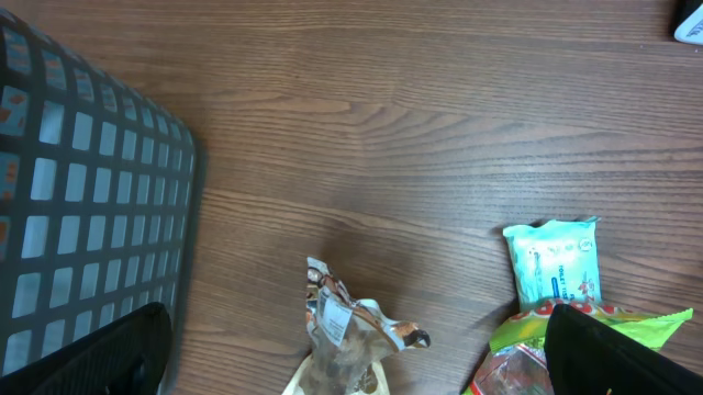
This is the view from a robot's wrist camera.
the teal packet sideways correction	184 millimetres right
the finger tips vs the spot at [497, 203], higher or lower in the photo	lower
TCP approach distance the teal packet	197 millimetres
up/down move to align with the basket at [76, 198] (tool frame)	33 millimetres down
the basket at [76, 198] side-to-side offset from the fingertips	188 millimetres left
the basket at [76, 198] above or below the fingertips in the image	above
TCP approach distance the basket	145 millimetres
